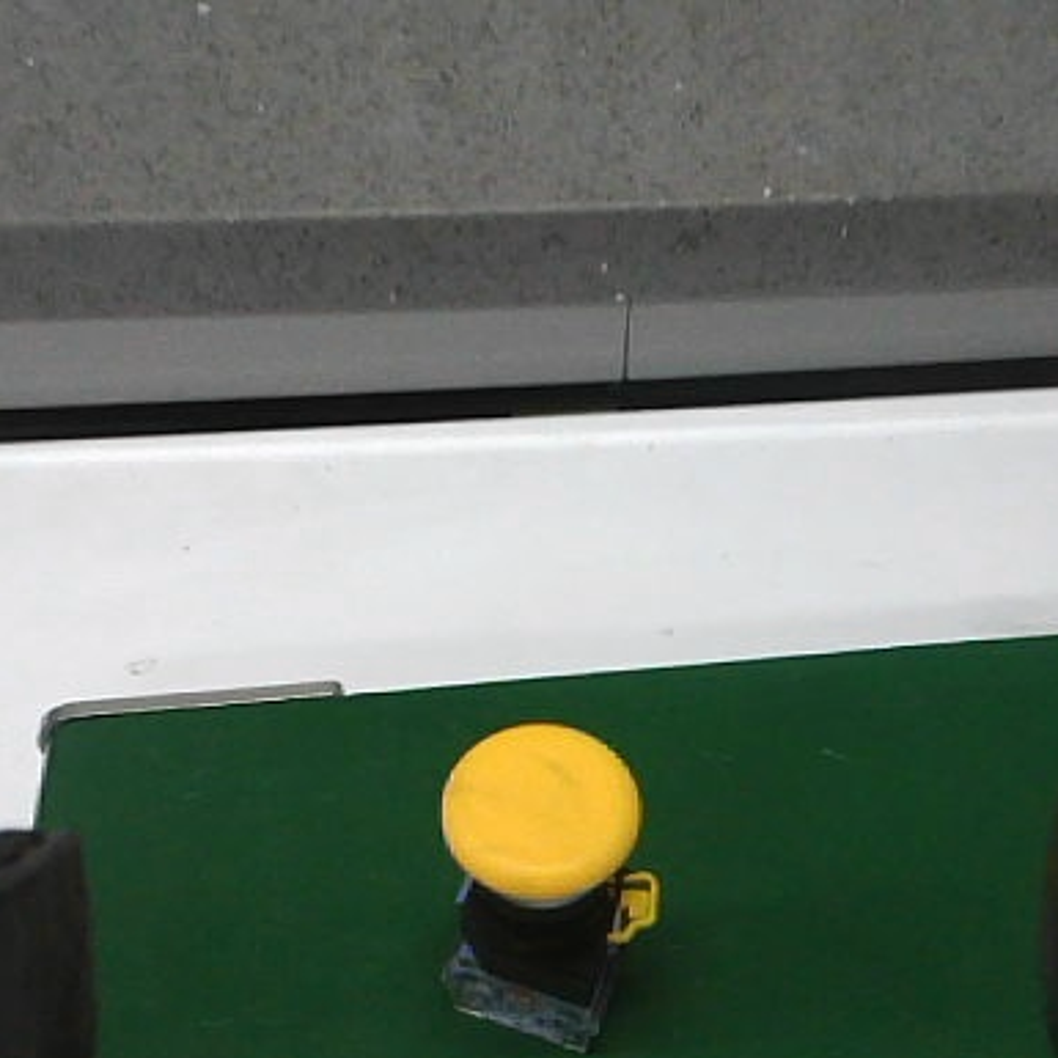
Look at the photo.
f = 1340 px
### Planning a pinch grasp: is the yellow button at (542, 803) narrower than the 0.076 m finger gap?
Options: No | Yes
Yes

